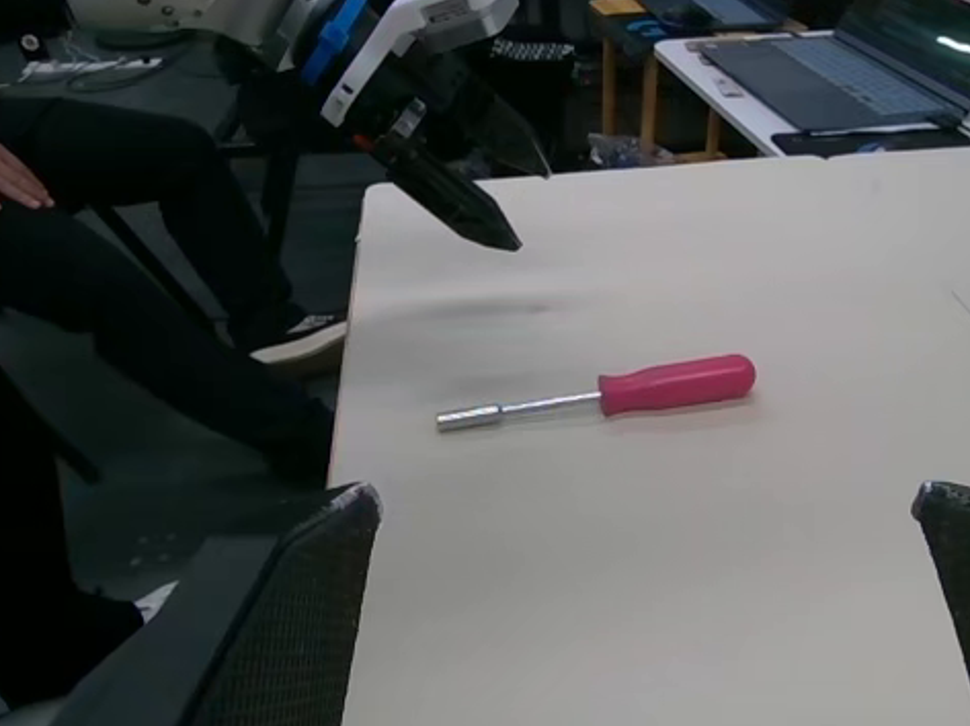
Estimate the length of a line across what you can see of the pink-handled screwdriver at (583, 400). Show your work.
True size ~ 17.2 cm
Edges: (437, 423), (755, 374)
Size in the image = sqrt((755 - 437)**2 + (423 - 374)**2) = 322 px
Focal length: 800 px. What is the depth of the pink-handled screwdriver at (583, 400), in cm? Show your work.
Distance = focal length * true size / size in the image = 800 * 17.2 / 322 = 42.7 cm
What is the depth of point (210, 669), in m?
0.06
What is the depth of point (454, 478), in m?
0.40
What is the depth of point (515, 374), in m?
0.46
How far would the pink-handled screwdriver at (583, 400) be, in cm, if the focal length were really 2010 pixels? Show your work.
Distance = focal length * true size / size in the image = 2010 * 17.2 / 322 = 107.4 cm
